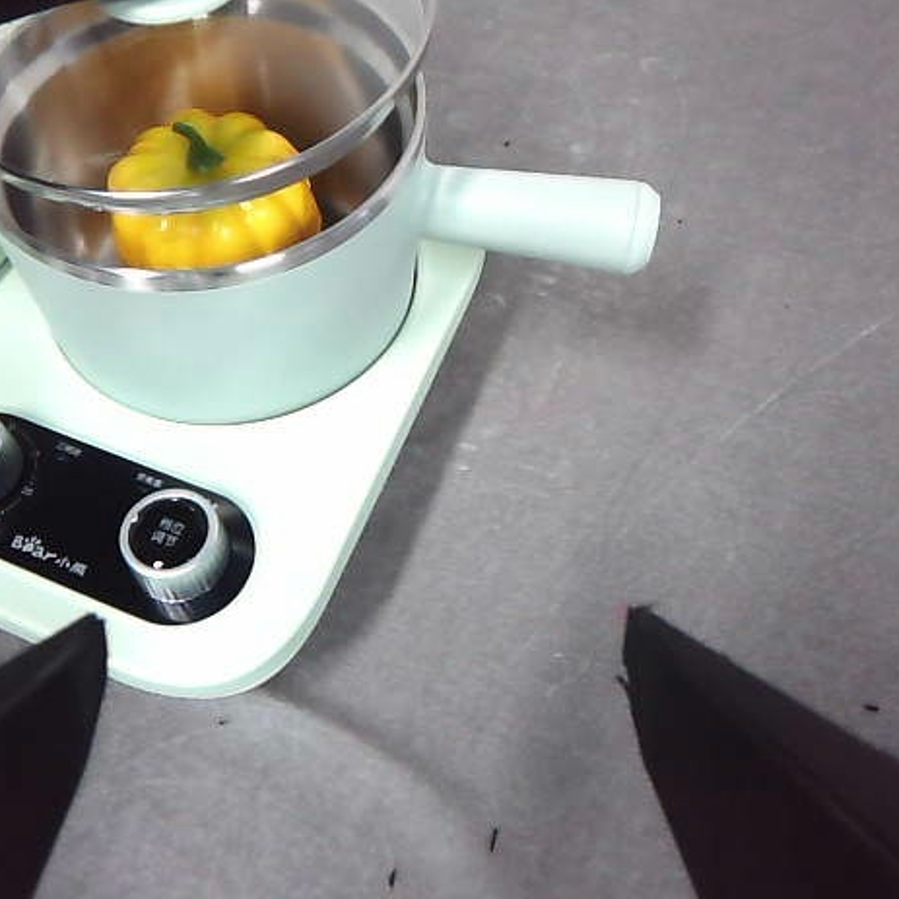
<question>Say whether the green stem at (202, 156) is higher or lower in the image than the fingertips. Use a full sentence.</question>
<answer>The green stem at (202, 156) is higher in the image.</answer>
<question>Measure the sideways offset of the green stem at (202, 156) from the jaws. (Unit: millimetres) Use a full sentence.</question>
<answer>The off-center distance of the green stem at (202, 156) from the gripper centerline is 60 mm left.</answer>
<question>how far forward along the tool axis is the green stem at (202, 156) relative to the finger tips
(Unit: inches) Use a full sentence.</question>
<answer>Projected onto the approach axis, the distance from the fingertips to the green stem at (202, 156) comes to 9.3 in.</answer>
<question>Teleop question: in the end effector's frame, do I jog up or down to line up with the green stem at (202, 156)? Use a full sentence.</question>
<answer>To aim directly at the green stem at (202, 156), the end effector must shift, in its own frame, up.</answer>
